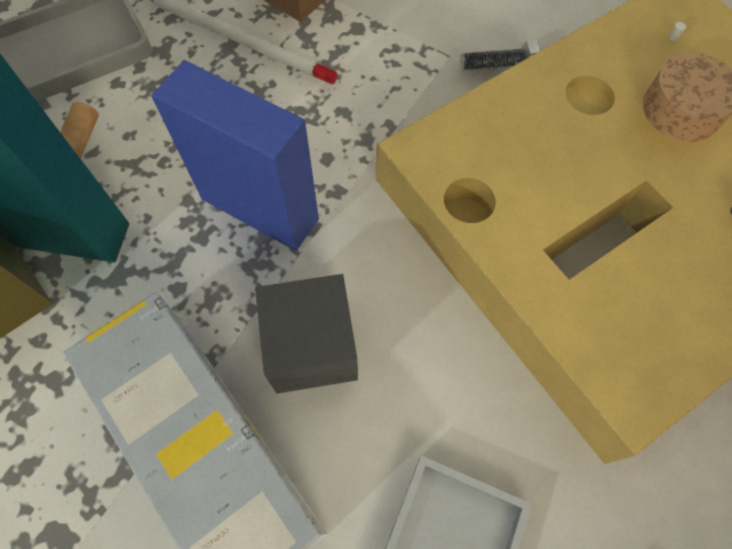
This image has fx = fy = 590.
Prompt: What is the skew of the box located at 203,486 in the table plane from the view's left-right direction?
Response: roughly 52 deg

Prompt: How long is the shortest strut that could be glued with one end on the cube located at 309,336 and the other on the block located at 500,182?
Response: roughly 52 mm

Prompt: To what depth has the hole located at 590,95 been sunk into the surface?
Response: roughly 7 mm

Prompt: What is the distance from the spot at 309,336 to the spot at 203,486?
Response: roughly 68 mm

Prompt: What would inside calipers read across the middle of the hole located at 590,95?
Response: roughly 25 mm

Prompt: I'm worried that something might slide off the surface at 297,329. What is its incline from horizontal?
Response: roughly 0 deg

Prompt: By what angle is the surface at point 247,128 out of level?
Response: roughly 0 deg

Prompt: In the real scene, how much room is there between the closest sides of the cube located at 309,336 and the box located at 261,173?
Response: roughly 31 mm

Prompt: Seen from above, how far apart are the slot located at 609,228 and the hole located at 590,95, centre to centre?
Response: roughly 75 mm

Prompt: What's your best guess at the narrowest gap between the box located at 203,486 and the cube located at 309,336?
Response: roughly 16 mm

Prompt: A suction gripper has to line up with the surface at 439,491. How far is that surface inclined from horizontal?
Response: roughly 0 deg

